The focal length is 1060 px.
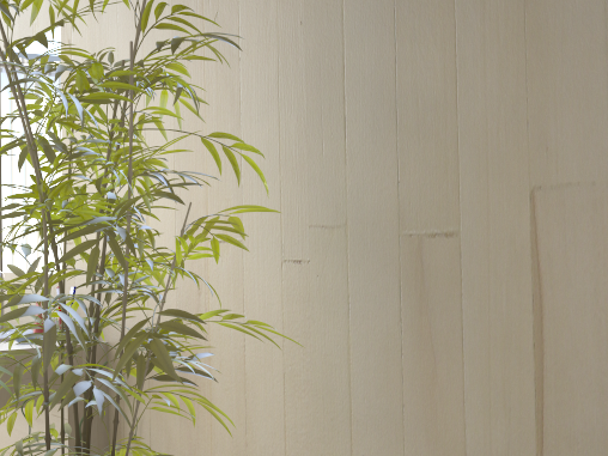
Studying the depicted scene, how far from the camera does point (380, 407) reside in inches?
88.0

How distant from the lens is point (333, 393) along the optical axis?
2375mm

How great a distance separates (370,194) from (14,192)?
7.27ft

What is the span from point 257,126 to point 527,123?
3.00ft

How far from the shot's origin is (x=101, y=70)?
1.87m

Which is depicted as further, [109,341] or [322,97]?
[109,341]

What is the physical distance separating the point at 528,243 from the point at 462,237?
17 cm

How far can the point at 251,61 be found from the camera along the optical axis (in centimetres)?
265

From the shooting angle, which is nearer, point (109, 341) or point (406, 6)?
point (406, 6)

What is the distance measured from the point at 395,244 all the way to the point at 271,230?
0.48m

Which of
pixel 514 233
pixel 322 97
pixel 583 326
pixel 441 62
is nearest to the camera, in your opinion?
pixel 583 326

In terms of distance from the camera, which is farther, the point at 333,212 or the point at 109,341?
the point at 109,341

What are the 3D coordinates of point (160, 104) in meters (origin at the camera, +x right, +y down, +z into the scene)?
(-0.32, -0.28, 2.39)

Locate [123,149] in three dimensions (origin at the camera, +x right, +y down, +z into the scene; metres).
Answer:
(-0.35, -0.15, 2.05)

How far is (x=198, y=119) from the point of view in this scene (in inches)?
113

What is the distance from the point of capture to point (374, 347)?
7.38ft

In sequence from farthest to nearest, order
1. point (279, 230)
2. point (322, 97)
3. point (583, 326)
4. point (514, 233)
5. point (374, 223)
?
1. point (279, 230)
2. point (322, 97)
3. point (374, 223)
4. point (514, 233)
5. point (583, 326)

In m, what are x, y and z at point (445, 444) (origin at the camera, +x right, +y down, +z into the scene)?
(0.28, 0.42, 2.07)

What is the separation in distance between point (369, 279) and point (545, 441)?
566 millimetres

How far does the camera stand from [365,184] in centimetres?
227

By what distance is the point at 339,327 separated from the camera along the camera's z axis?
2.35 metres

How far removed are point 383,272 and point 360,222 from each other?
0.43 ft

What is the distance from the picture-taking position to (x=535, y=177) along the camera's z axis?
1860 millimetres
